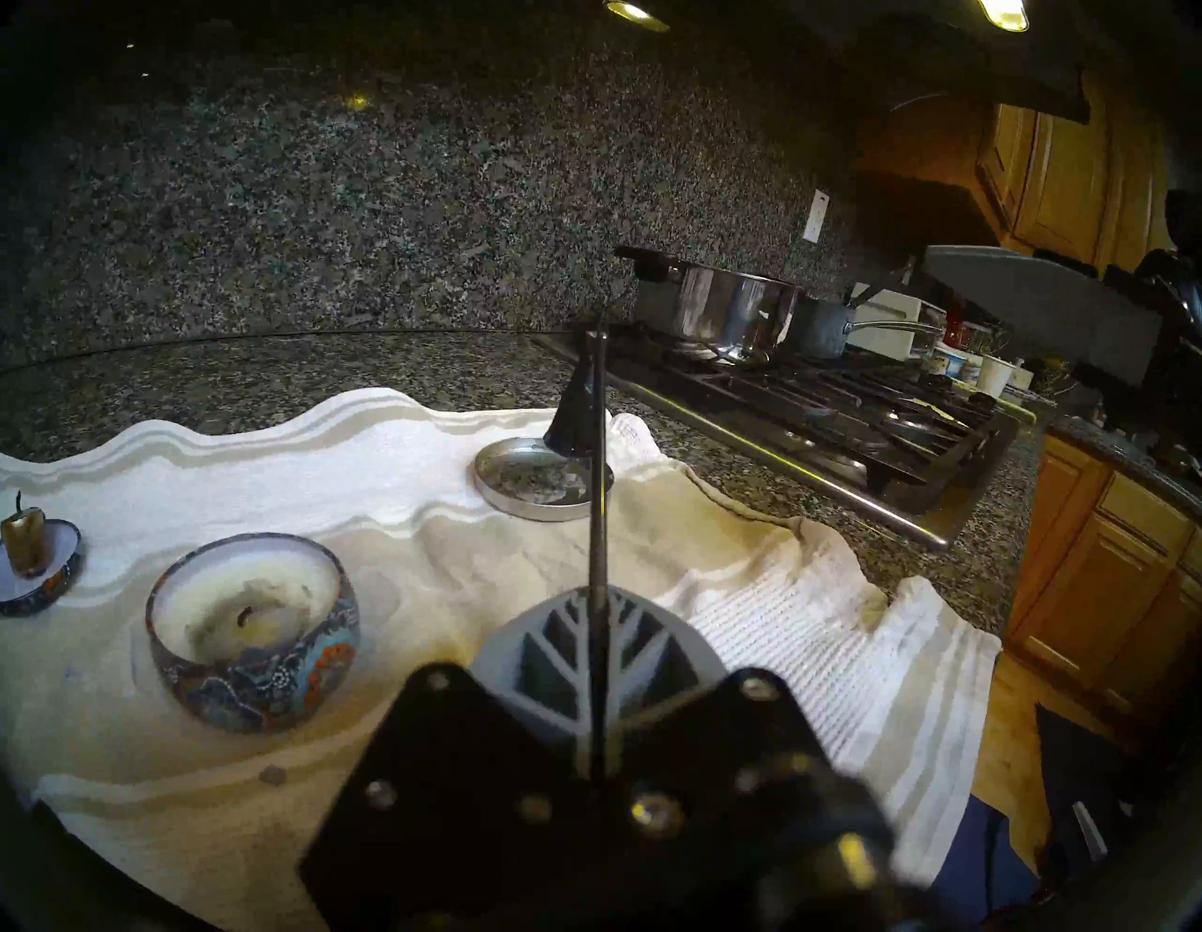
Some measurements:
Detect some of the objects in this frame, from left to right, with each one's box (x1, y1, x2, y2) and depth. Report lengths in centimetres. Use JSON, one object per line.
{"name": "striped cloth towel", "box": [0, 389, 1000, 932], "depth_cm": 8.6}
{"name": "round metal lid", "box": [474, 438, 591, 521], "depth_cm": 26.6}
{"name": "gas cooktop", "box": [607, 325, 1019, 550], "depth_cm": 40.7}
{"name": "stainless steel pot", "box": [615, 247, 804, 365], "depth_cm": 50.8}
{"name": "metal saucepan", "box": [786, 280, 943, 359], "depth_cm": 73.2}
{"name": "white cup", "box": [977, 355, 1015, 398], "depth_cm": 97.6}

